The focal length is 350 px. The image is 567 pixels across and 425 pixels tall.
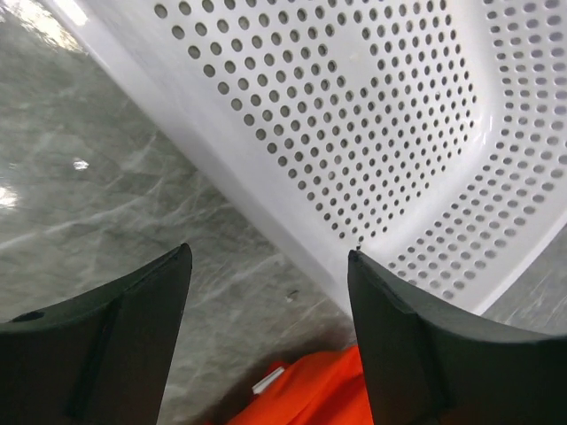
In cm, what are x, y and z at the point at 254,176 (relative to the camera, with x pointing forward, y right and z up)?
(23.1, -1.8, 2.5)

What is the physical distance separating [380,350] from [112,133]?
0.170 meters

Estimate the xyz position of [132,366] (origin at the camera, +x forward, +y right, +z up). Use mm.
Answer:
(93, -40, -41)

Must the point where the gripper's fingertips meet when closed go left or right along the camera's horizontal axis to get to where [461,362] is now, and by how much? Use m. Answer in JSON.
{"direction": "right", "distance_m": 0.034}

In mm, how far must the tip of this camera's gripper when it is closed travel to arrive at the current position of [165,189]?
94

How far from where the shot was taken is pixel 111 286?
98 mm

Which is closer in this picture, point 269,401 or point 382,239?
point 269,401

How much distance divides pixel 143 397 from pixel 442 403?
0.268 ft

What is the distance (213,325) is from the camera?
25.8 cm

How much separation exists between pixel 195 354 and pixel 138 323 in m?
0.181

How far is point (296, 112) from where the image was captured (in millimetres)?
228

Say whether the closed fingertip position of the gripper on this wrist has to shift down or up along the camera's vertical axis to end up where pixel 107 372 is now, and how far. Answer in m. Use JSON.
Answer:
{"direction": "down", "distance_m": 0.019}

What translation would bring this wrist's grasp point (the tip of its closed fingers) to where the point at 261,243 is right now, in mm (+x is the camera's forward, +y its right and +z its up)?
(103, -9, -3)

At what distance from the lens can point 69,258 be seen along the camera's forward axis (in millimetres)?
198

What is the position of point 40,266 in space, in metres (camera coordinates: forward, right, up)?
(0.193, -0.136, -0.029)

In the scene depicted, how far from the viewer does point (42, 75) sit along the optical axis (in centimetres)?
16.5

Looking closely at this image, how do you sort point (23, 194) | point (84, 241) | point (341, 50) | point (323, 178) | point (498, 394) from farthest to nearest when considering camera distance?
point (323, 178) > point (341, 50) > point (84, 241) > point (23, 194) > point (498, 394)

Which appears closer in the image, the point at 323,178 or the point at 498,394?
the point at 498,394

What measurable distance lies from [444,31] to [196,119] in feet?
0.648

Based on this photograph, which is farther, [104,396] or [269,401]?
[269,401]

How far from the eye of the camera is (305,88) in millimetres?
228

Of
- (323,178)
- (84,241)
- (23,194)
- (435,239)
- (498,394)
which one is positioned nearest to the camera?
(498,394)

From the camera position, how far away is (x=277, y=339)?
29.1 centimetres

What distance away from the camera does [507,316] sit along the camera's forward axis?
1.510ft

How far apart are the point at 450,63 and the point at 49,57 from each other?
0.272 meters

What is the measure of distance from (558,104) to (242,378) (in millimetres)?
326

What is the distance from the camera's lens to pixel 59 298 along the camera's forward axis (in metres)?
0.204
